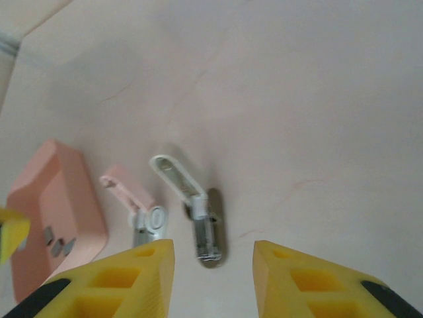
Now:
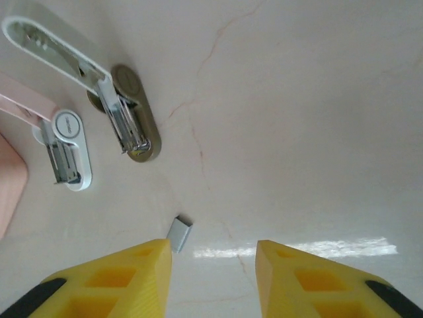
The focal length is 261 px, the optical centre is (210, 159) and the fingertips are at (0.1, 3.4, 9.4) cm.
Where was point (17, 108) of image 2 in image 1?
[126, 198]
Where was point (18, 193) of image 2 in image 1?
[94, 255]
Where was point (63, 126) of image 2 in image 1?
[153, 219]
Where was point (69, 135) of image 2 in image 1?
[154, 226]
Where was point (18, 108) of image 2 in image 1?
[126, 198]
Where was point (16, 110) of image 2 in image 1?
[125, 199]
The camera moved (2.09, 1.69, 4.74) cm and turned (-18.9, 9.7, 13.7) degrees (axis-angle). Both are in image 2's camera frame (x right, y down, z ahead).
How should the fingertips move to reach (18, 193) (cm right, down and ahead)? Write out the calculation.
Same point in image 1: (94, 255)
Lens distortion: small
With the camera's turn undone = (94, 255) rotated by (18.9, -9.7, -13.7) degrees = (66, 199)
Shift in x = 66 - 18 = 48 px
Pixels from centre = 66 - 210 = -144 px
Depth = (focal length · move right - pixels from centre · move ahead) / shift = (261 · 2.09 - (-144) · 4.74) / 48 = (545.49 - (-682.56)) / 48 = 1228.05 / 48 = 25.6 cm
Right of the camera ≈ -19.1 cm
Down from the camera ≈ 3.5 cm
Offset = (right, down, depth) - fingertips = (-19.1, 3.5, 25.6) - (0.1, 3.4, 9.4) = (-19.2, 0.1, 16.2) cm
Between the fingers? no
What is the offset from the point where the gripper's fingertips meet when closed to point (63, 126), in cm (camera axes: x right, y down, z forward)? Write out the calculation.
Same point in image 1: (153, 219)
Lens distortion: small
With the camera's turn undone = (153, 219) rotated by (18.9, -9.7, -13.7) degrees = (113, 151)
Shift in x = 113 - 63 = 50 px
Pixels from centre = 113 - 210 = -97 px
Depth = (focal length · move right - pixels from centre · move ahead) / shift = (261 · 2.09 - (-97) · 4.74) / 50 = (545.49 - (-459.78)) / 50 = 1005.27 / 50 = 20.1 cm
Right of the camera = (x - centre x) · depth / focal length = (63 - 210) · 20.1 / 261 = -11.3 cm
Down from the camera = (y - centre y) · depth / focal length = (126 - 159) · 20.1 / 261 = -2.5 cm
Offset = (right, down, depth) - fingertips = (-11.3, -2.5, 20.1) - (0.1, 3.4, 9.4) = (-11.4, -5.9, 10.7) cm
Between the fingers? no
